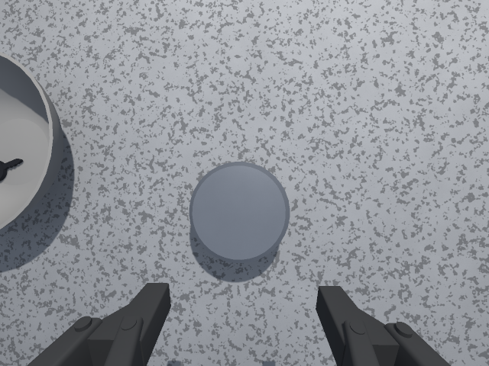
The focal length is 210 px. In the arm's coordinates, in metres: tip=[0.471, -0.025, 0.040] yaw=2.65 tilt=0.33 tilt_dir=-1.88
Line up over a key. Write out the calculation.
Key: at (7, 166)
Spot straight below the gripper: (250, 249)
Offset right in the image ~ -0.253 m
Offset up in the image ~ 0.069 m
Image right, in the arm's axes = (cos(yaw), sin(yaw)) = (cos(2.65), sin(2.65)) = (-0.882, 0.472)
Image up, in the arm's axes = (-sin(yaw), cos(yaw)) = (-0.472, -0.882)
Move = offset right * image right + offset up * image up = -0.253 * (-0.882, 0.472) + 0.069 * (-0.472, -0.882) = (0.191, -0.180) m
Target = tip + move = (0.471, -0.025) + (0.191, -0.180) = (0.662, -0.205) m
Distance to move = sqrt(0.191**2 + (-0.180)**2) = 0.262 m
Lined up already (within 0.02 m)? 0.262 >= 0.02, so no
